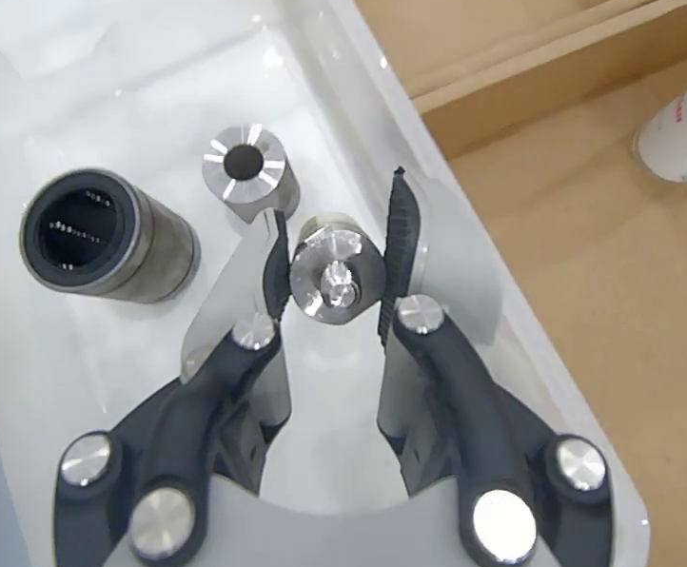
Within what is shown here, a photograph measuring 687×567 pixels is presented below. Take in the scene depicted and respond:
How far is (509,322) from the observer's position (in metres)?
0.139

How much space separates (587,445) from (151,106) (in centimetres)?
27.4

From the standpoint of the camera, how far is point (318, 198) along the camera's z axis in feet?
0.815

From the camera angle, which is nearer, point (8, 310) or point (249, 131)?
point (249, 131)

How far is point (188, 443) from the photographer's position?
72mm

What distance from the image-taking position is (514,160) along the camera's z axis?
0.793 feet

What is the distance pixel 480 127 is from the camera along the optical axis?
8.65 inches

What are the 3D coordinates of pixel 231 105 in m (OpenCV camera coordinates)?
(-0.069, -0.104, 0.257)

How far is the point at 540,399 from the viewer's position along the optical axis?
14.1 cm

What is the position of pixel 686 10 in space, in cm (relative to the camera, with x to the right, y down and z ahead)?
(15.7, -12.3, 18.3)

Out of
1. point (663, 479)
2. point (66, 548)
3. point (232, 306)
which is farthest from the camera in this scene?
point (663, 479)

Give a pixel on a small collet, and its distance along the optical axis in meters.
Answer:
[247,169], 0.200 meters

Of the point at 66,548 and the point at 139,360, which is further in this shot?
the point at 139,360

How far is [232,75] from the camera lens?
0.258 meters

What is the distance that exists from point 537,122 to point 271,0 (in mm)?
168

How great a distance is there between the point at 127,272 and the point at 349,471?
0.139 meters

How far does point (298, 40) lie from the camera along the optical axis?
25.3cm

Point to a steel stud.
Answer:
(328, 283)

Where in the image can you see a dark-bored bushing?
(107, 237)

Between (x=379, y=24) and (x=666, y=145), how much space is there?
0.171 meters
